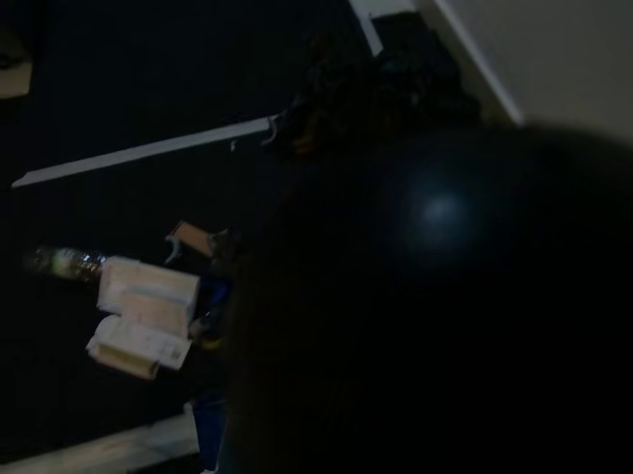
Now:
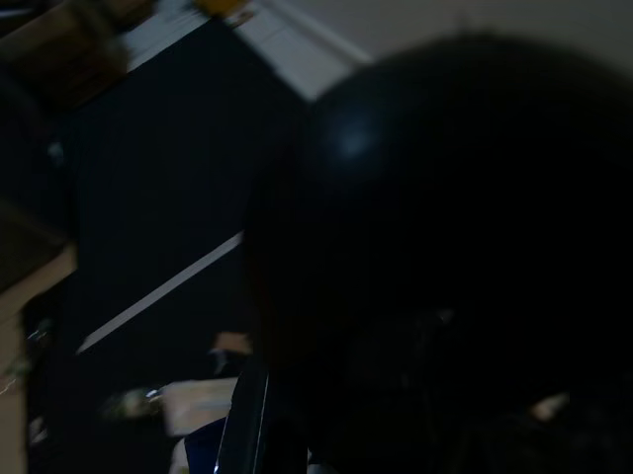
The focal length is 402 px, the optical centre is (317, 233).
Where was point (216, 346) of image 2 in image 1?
[173, 233]
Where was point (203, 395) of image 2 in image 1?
[146, 280]
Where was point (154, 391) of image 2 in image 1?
[89, 256]
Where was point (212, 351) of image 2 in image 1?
[168, 237]
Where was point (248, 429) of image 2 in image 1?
on the gripper
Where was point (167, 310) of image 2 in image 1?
[129, 178]
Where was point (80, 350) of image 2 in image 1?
[16, 184]
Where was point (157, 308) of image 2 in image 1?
[118, 172]
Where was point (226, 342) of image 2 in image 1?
[185, 233]
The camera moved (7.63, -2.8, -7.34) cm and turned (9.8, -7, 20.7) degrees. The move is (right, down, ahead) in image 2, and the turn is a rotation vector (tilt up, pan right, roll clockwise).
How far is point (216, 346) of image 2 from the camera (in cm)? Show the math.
Match in image 1: (173, 233)
Lens distortion: small
Corrected for the turn = (173, 233) rotated by (-9.8, 7, -20.7) degrees = (244, 342)
Shift in x = 244 - 216 = 28 px
Pixels from centre = 244 - 317 = -73 px
Depth = (focal length * move right - pixels from centre * move ahead) / shift = (402 * 7.63 - (-73) * (-7.34)) / 28 = (3067.26 - 535.82) / 28 = 2531.44 / 28 = 90.4 cm
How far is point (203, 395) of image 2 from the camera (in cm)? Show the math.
Match in image 1: (146, 280)
Lens distortion: small
Corrected for the turn = (146, 280) rotated by (-9.8, 7, -20.7) degrees = (234, 397)
Shift in x = 234 - 203 = 31 px
Pixels from centre = 234 - 317 = -83 px
Depth = (focal length * move right - pixels from centre * move ahead) / shift = (402 * 7.63 - (-83) * (-7.34)) / 31 = (3067.26 - 609.22) / 31 = 2458.04 / 31 = 79.3 cm
